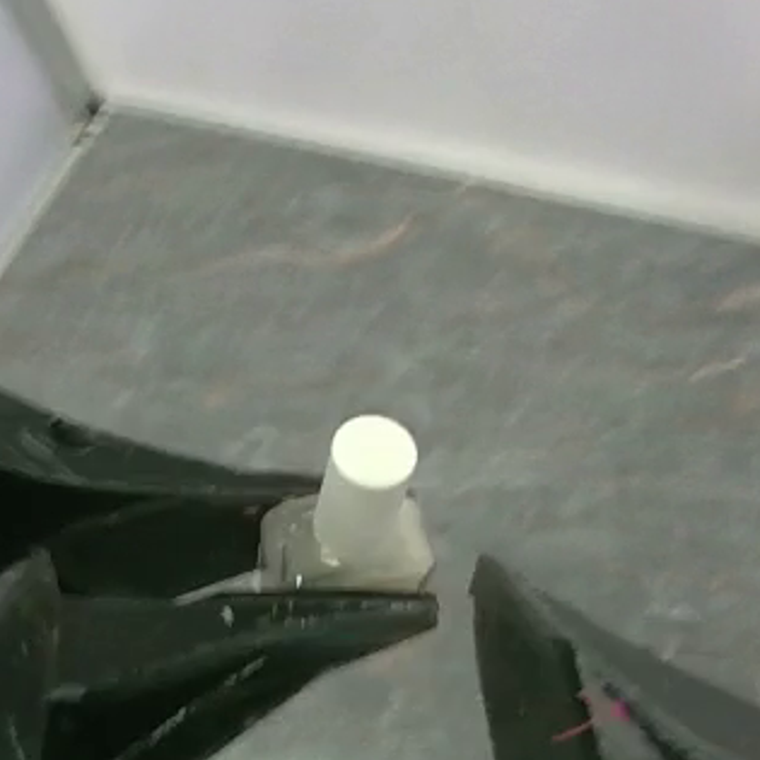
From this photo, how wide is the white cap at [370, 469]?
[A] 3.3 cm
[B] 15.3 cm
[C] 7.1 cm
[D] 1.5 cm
D
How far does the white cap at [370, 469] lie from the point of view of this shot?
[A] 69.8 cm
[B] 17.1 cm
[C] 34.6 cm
B
